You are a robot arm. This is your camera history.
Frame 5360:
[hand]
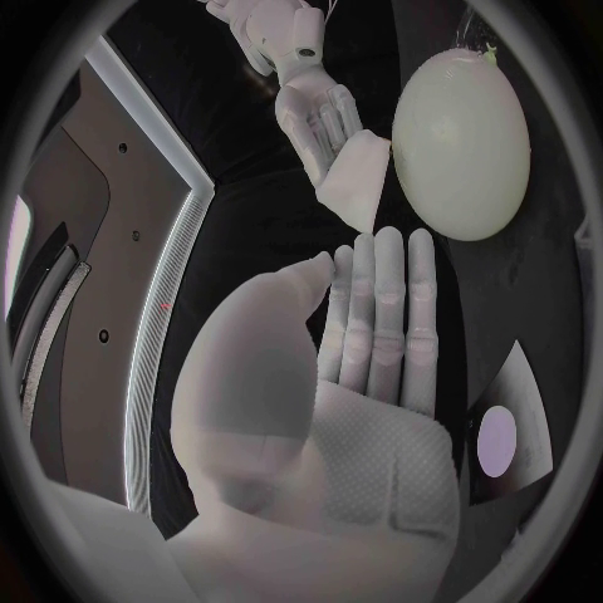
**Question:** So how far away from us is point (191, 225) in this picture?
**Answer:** 1383 mm.

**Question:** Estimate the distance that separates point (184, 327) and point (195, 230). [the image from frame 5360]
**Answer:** 796 mm.

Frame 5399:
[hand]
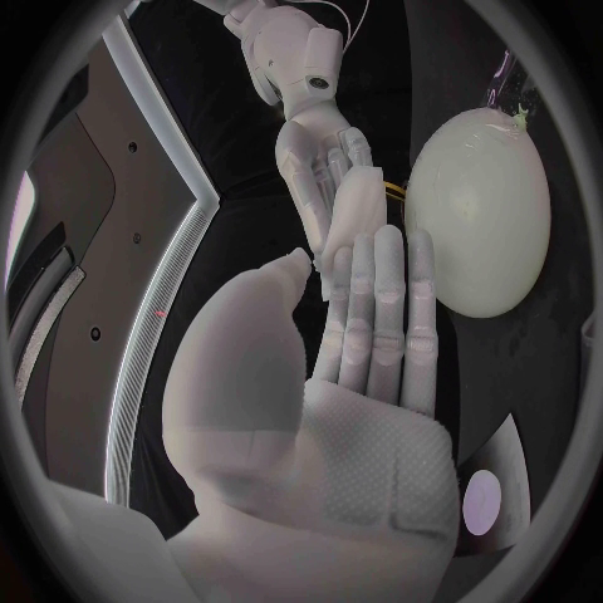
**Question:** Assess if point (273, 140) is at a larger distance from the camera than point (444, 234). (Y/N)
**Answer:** Y.

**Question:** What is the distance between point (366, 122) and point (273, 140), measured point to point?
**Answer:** 627 mm.

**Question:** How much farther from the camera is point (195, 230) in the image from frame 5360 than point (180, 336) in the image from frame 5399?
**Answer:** 376 mm.

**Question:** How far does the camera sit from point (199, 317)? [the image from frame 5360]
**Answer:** 1051 mm.

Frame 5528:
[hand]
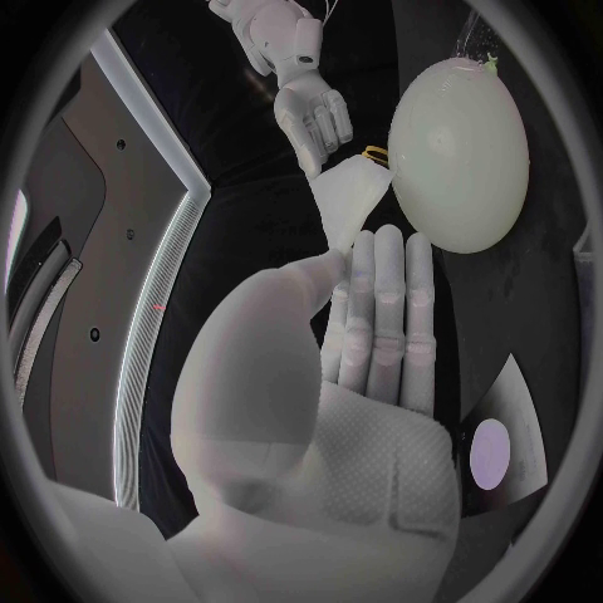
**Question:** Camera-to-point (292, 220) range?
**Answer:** 953 mm.

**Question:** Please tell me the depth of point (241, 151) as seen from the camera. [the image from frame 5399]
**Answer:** 1128 mm.

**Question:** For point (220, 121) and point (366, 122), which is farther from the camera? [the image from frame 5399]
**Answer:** Point (220, 121).

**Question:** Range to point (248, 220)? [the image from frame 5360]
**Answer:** 1132 mm.

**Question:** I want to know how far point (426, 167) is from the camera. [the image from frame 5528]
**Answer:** 100 mm.

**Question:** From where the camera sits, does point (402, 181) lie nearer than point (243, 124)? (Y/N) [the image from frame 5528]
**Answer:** Y.

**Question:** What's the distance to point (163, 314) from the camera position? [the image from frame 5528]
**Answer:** 1198 mm.

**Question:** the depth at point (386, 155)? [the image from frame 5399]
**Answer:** 857 mm.

